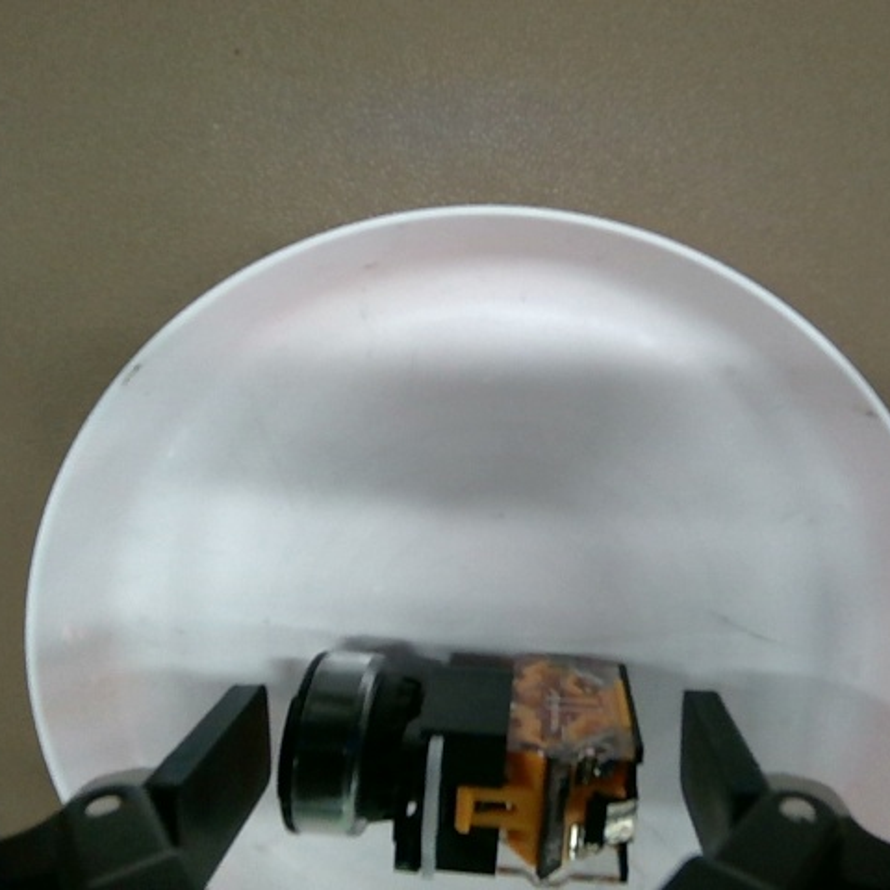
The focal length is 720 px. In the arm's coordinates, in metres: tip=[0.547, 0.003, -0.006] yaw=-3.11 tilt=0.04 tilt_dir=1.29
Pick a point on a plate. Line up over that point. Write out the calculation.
Plate: pixel (453, 427)
Where the gripper would land: (482, 709)
Error right in the picture ≈ -0.004 m
Error up in the picture ≈ 0.065 m
Picture right, in the arm's axes = (cos(yaw), sin(yaw)) = (cos(-3.11), sin(-3.11)) = (-1.000, -0.032)
Picture up, in the arm's axes = (-sin(yaw), cos(yaw)) = (0.032, -1.000)
Move = error right × picture right + error up × picture up = -0.004 × (-1.000, -0.032) + 0.065 × (0.032, -1.000) = (0.006, -0.065) m
New position = tip + move = (0.547, 0.003) + (0.006, -0.065) = (0.553, -0.062) m
Distance to move = √(0.006² + (-0.065)²) = 0.065 m
Lined up before moving (within 0.02 m)? 0.065 ≥ 0.02, so no
